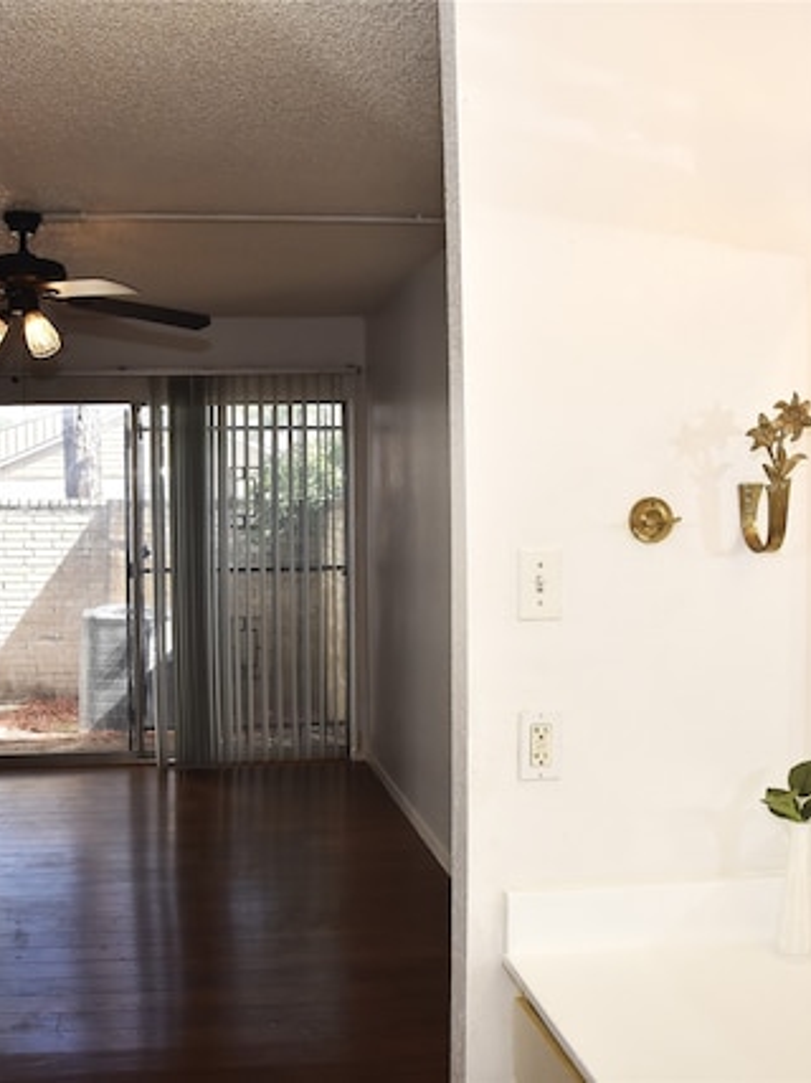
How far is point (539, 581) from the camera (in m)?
1.53
